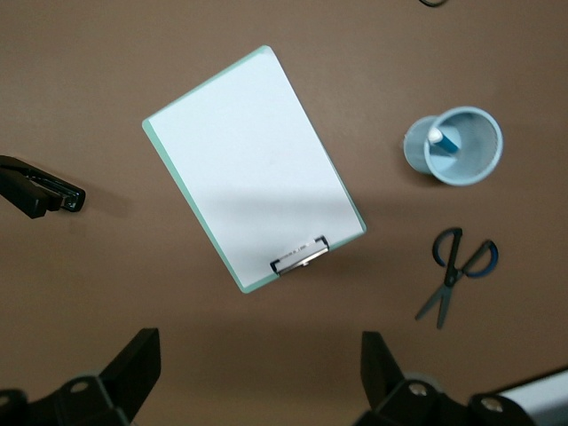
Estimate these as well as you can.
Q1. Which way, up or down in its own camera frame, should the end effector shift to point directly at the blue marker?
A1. up

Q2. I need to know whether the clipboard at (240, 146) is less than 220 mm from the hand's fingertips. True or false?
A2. false

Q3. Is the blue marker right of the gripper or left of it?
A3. right

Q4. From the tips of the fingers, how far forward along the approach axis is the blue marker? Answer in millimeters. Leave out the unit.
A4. 224

